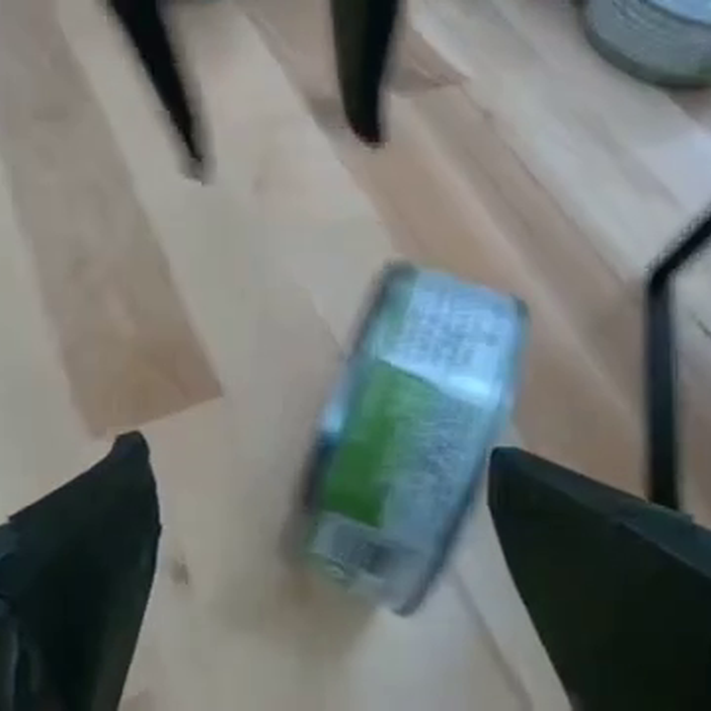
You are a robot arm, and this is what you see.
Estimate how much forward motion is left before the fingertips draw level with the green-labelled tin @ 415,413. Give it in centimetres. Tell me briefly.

Looks like 2.5 cm.

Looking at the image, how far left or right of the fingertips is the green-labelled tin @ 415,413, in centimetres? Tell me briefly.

Looks like 1.9 cm right.

